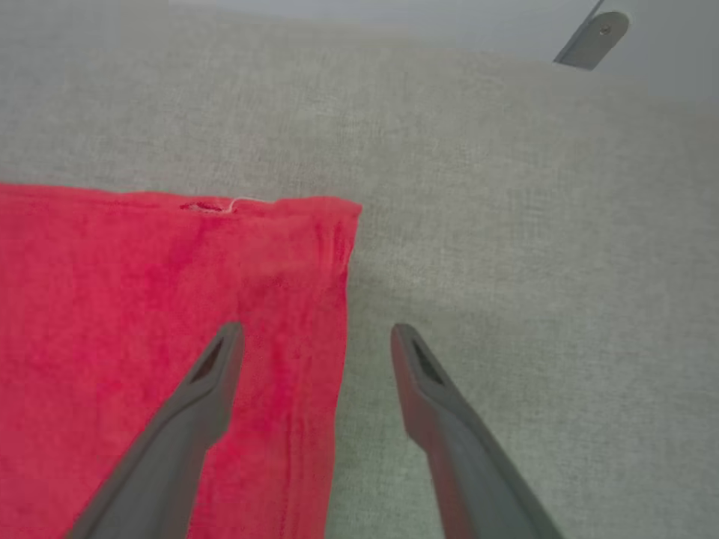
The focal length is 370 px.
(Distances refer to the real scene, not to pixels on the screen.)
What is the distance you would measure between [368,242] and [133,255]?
110 millimetres

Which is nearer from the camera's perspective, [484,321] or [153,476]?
[153,476]

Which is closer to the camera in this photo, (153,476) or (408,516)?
(153,476)

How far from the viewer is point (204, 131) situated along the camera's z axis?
18.5cm

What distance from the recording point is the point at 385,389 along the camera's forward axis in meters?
0.16

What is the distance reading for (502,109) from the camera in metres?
0.23

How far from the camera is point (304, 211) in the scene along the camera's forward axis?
0.572 ft

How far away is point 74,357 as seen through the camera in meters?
0.14

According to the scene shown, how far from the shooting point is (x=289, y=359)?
0.505ft

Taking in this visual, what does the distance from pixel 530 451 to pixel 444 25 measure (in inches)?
15.01

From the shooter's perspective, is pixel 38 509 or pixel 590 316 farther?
pixel 590 316

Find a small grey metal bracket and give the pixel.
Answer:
(592, 39)

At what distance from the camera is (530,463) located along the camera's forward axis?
16.8cm

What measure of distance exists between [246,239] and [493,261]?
0.12 m

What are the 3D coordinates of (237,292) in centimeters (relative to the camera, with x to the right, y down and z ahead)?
(-5.4, 1.0, 15.7)

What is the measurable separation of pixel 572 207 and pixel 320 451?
181 mm

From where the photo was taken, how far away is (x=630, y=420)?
7.24 inches

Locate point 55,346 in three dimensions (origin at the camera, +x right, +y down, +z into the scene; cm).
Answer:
(-12.8, 3.3, 13.9)
